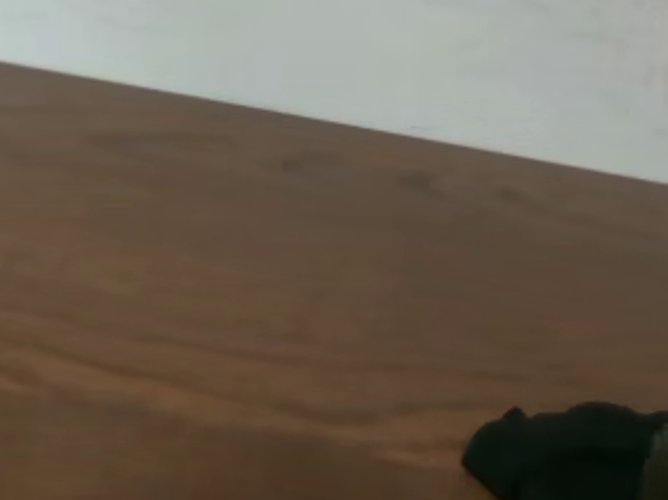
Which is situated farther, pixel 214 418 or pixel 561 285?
pixel 561 285

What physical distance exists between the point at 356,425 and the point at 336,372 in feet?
0.107

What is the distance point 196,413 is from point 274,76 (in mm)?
341

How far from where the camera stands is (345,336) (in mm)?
391

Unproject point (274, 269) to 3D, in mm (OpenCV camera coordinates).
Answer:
(-35, 11, 427)

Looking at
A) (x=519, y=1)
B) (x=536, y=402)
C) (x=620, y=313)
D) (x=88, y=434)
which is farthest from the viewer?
(x=519, y=1)

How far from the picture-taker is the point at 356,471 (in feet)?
1.050

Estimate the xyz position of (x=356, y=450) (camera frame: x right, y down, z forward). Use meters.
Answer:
(0.009, 0.087, 0.330)

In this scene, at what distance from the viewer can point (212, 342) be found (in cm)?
36.6

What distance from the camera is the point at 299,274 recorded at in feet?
1.409

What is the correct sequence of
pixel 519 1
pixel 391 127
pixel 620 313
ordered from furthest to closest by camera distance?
pixel 391 127
pixel 519 1
pixel 620 313

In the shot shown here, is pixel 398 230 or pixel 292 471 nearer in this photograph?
pixel 292 471

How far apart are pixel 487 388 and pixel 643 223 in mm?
260

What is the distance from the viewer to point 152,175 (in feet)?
1.592

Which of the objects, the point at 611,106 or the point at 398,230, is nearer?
the point at 398,230

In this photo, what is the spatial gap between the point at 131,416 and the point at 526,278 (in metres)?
0.265

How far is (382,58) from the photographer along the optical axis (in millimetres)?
587

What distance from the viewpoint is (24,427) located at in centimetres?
29.9

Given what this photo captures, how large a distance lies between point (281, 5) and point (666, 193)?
1.147 ft

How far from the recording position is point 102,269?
1.293 feet

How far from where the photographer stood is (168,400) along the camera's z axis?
0.329 meters

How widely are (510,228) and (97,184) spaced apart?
280 mm

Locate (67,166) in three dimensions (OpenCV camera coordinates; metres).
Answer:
(-0.175, -0.055, 0.475)
